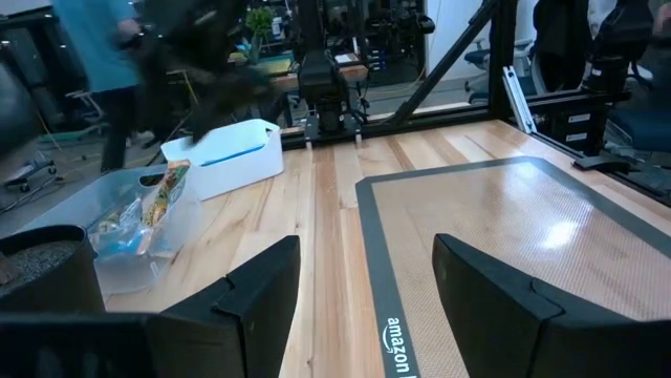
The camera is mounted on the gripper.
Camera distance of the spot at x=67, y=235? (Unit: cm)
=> about 32.2 cm
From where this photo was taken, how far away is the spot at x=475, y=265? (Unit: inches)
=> about 3.2 in
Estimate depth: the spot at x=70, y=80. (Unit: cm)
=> about 442.8 cm
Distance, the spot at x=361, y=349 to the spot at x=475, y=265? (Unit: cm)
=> about 21.9 cm
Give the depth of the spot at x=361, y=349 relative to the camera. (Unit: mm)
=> about 271 mm
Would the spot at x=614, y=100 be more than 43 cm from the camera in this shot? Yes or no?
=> yes
